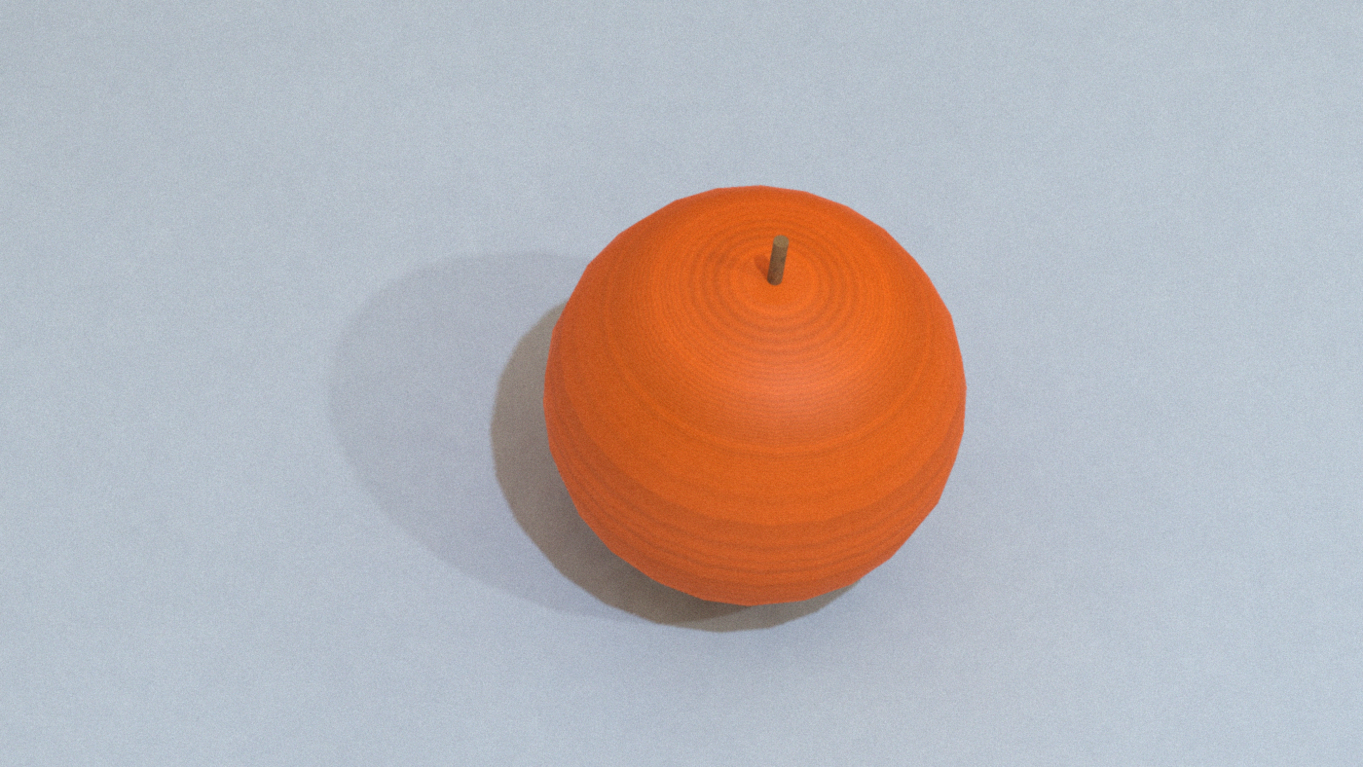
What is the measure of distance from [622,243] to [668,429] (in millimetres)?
38

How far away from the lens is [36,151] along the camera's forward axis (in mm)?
555

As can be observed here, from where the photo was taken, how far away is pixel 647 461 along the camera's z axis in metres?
0.466

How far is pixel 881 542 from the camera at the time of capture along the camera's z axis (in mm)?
478

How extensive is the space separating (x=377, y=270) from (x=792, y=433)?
118 mm

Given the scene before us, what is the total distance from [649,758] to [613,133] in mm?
138

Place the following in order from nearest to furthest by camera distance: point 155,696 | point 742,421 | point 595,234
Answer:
point 742,421, point 155,696, point 595,234

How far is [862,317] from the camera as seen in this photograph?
46.7cm

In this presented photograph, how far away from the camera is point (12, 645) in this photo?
49.4cm

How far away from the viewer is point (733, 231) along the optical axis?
1.556 feet

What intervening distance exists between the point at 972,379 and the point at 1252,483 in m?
0.055

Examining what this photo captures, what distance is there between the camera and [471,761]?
48.8 centimetres

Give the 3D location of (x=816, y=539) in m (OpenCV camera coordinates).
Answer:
(0.022, 0.025, 0.469)

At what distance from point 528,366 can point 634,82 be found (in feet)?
0.241

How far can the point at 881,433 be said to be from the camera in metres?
0.466

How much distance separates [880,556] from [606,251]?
6.9cm

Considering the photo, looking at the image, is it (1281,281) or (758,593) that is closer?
(758,593)

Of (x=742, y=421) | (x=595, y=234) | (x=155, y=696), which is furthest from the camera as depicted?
(x=595, y=234)

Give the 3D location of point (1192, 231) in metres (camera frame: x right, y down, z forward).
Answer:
(0.101, -0.030, 0.566)

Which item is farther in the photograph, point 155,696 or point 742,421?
point 155,696

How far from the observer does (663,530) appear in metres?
0.471

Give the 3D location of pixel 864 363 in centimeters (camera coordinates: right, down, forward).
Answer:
(3.0, -0.3, 46.5)

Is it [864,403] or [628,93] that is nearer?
[864,403]
